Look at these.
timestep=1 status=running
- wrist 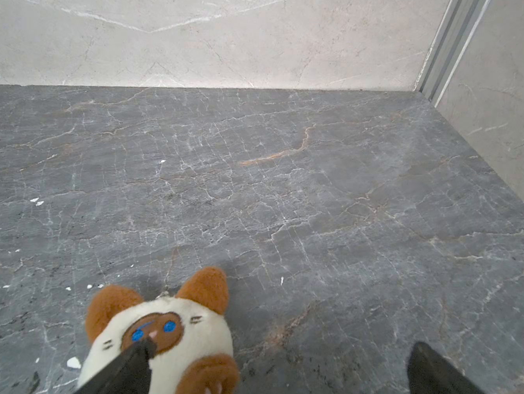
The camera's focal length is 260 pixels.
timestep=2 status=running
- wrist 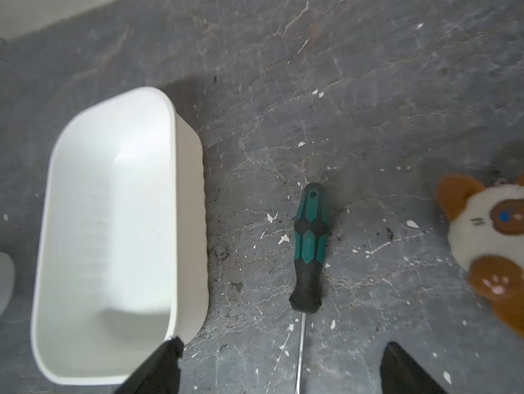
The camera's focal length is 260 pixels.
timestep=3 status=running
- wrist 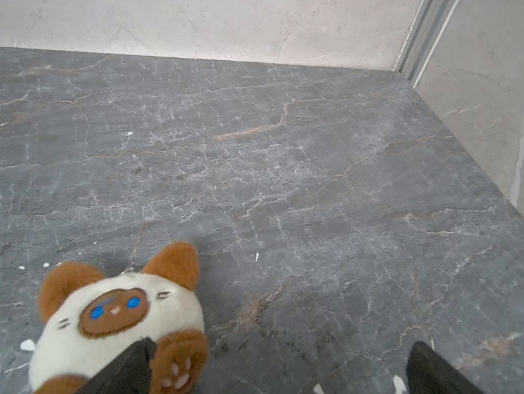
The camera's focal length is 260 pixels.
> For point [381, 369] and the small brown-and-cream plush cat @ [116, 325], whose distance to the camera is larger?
Point [381, 369].
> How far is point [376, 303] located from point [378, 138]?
19.0 centimeters.
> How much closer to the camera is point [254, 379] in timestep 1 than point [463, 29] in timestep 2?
7.0 centimeters.
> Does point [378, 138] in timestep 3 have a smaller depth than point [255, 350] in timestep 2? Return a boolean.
False
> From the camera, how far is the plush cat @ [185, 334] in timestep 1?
13.7 centimeters.
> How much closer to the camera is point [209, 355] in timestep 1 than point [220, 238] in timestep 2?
14.7 centimeters.
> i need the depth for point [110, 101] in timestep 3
30.6 centimeters.
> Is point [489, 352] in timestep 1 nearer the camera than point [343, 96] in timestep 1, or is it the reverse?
Point [489, 352] in timestep 1.
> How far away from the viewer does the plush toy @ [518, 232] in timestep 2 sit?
14.8 centimeters.
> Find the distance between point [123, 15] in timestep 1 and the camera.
38.0 centimeters.
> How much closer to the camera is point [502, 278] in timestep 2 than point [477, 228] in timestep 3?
7.4 centimeters.
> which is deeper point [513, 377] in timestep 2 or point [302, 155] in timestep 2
Point [302, 155] in timestep 2.
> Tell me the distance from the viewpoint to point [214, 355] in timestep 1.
13.1 centimeters.
